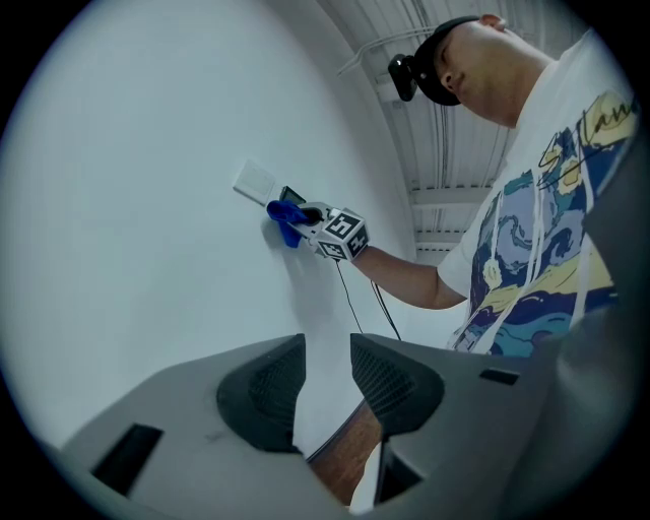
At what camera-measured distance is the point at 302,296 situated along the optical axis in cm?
47.5

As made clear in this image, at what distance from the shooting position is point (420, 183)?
87.35 inches

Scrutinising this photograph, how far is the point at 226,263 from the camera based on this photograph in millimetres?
293

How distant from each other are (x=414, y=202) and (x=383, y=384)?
9.945 ft

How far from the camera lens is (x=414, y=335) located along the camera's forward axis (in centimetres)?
217.5

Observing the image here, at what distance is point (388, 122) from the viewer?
51.43 inches

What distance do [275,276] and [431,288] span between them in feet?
1.320

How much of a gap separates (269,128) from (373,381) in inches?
22.21

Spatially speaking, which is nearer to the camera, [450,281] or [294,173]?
[450,281]

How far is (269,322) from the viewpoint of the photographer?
37.5cm

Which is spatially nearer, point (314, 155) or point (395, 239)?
point (314, 155)

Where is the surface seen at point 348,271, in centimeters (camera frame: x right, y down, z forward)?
(10.8, 5.9, 71.2)

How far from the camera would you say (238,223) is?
312mm

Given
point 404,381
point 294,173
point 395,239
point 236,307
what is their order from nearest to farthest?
point 404,381 < point 236,307 < point 294,173 < point 395,239

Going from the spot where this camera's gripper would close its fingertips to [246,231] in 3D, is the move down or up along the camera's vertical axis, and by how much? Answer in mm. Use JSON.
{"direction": "up", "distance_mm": 119}

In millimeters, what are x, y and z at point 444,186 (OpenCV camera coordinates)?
(2034, -1253, 2104)

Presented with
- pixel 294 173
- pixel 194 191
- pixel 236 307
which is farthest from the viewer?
pixel 294 173

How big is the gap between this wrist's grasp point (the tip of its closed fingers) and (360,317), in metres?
0.780

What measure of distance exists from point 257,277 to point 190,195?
0.231 metres

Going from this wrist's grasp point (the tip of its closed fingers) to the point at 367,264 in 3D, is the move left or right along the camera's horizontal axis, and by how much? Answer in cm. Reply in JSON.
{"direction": "right", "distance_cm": 9.0}

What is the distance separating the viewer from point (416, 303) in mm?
360

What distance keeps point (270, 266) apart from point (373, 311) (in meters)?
0.839

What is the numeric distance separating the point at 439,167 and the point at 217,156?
2.711m

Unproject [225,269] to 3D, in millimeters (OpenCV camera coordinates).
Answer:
(-212, 23, 292)

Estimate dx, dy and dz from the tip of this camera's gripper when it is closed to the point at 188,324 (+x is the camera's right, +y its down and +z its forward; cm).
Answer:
(-26.9, 7.1, 11.0)

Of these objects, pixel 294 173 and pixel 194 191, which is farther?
pixel 294 173

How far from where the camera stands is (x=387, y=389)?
0.060 metres
